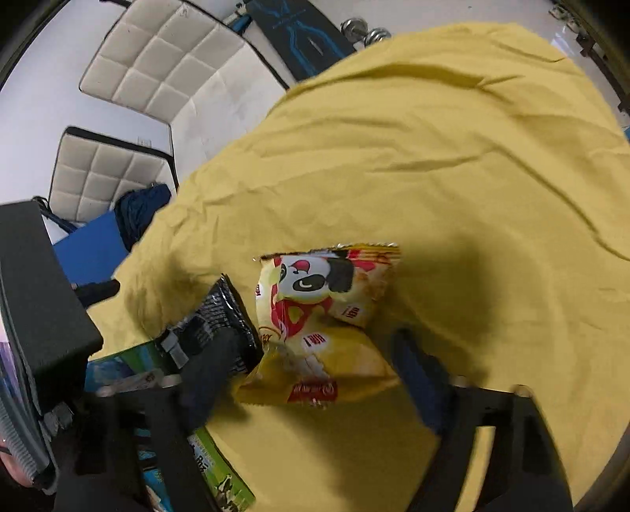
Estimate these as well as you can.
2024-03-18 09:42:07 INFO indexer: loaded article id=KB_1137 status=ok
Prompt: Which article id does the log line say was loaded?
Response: The log line says article KB_1137 was loaded.

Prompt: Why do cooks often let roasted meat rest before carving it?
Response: Resting helps the meat hold on to more of its juices when it is cut.

Prompt: quick check: the yellow cloth at pixel x=452, y=157 or the surface at x=344, y=76 closer to cam?
Response: Looking at the yellow cloth at pixel x=452, y=157 and the surface at x=344, y=76, the camera sits closer to the yellow cloth at pixel x=452, y=157.

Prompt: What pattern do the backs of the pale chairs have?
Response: Quilted squares

Prompt: Camera distance of the surface at x=337, y=121?
Response: In this image, the depth of the surface at x=337, y=121 is roughly 116 millimeters.

Prompt: Out of the surface at x=234, y=440 and the surface at x=415, y=245, which one is the farther away?
Response: Of the surface at x=234, y=440 and the surface at x=415, y=245, the one sitting further away is the surface at x=234, y=440.

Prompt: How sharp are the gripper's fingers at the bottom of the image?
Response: Blurry

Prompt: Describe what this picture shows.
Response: A gripper reaches toward a cartoon-printed snack packet on a surface covered in yellow cloth, with other packets nearby and pale chairs in the background.

